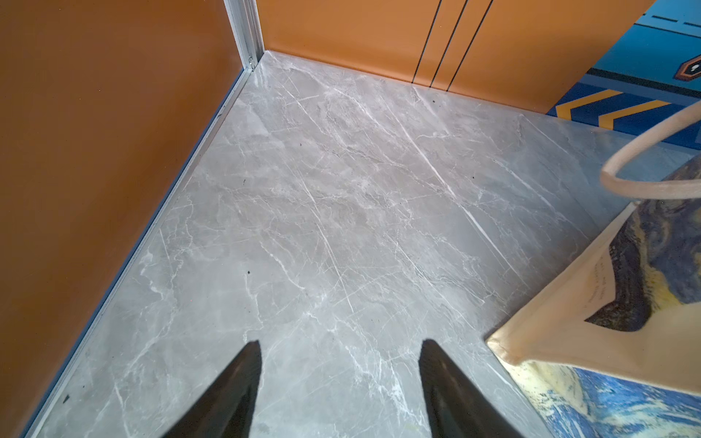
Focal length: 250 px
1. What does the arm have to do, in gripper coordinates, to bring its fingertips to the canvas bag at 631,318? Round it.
It's 0.24 meters to the right, 0.07 meters down and 0.08 meters forward in the gripper's frame.
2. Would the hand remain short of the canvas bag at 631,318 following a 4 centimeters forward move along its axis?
yes
